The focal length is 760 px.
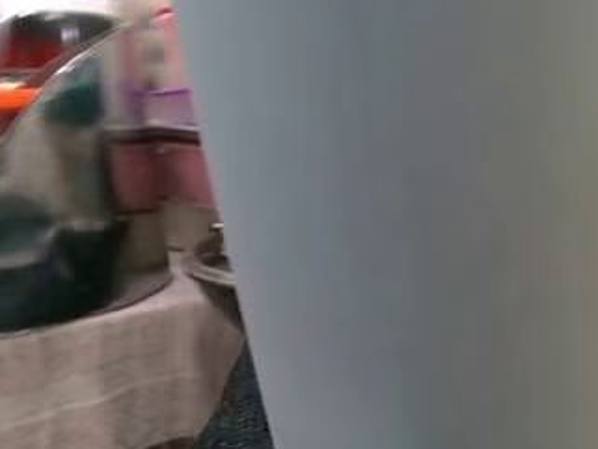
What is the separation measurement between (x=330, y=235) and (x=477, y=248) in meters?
0.01

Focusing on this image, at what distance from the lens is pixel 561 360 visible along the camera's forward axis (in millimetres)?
52

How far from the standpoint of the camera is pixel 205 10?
2.13 inches

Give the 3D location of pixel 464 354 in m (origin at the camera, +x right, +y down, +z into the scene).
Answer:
(0.012, 0.009, 0.053)

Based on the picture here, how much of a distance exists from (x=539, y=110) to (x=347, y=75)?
12mm

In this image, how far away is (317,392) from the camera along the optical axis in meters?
0.06

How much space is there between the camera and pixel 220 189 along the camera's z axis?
6.1 cm

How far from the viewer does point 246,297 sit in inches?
2.51

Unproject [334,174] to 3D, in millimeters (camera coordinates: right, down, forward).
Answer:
(2, -3, 51)

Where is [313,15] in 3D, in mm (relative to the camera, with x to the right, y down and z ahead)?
(1, -13, 48)

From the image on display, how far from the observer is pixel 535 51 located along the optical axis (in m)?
0.04

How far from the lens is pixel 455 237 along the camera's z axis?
0.05 meters

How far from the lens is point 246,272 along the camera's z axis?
0.204 ft

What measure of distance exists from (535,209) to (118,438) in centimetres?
75.8

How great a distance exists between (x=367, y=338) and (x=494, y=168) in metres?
0.02

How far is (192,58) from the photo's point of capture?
0.190 ft
